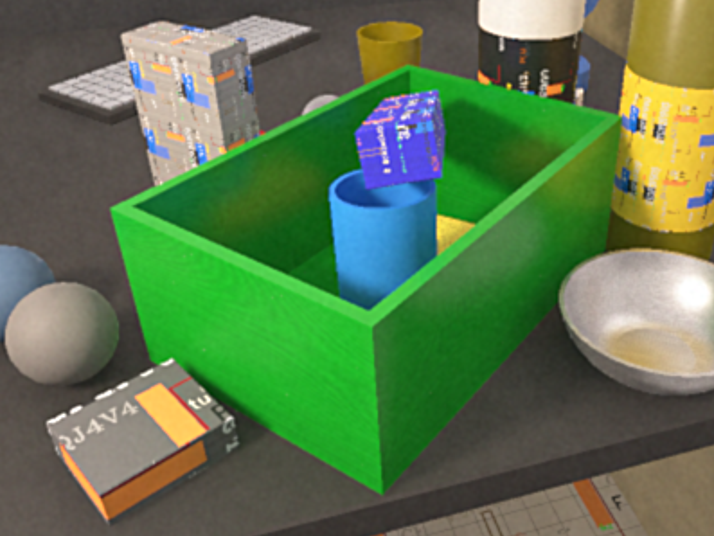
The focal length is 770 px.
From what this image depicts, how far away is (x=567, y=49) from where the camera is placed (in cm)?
61.2

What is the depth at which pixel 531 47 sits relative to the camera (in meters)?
0.60

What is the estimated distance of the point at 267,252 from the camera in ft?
1.94

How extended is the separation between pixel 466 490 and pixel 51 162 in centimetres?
57.1

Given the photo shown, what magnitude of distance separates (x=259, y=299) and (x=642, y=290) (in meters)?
0.28

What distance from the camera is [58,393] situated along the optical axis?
0.53 meters

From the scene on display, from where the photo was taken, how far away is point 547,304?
0.55 m

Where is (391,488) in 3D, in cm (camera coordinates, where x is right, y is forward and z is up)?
(2.0, 44.1, -12.4)

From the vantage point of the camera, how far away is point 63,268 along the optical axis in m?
0.65

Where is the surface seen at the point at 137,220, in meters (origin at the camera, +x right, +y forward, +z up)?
(-0.127, 0.466, 0.028)

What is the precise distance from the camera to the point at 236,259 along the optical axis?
1.393ft

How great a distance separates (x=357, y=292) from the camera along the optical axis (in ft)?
1.62

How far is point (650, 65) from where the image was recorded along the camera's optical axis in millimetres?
511

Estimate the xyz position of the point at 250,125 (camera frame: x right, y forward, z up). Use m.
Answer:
(-0.077, 0.574, 0.105)

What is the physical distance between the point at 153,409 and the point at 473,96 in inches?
13.57

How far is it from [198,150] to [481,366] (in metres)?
0.26
